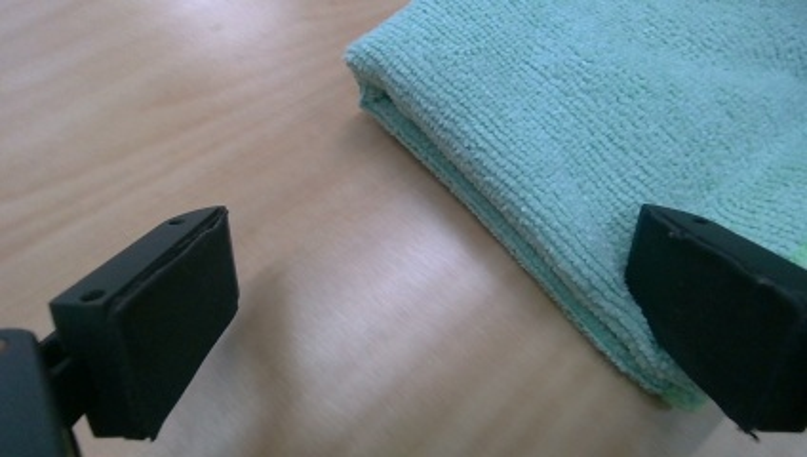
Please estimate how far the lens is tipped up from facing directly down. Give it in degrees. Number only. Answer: 25
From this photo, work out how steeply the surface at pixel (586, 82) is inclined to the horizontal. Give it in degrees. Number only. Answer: 9
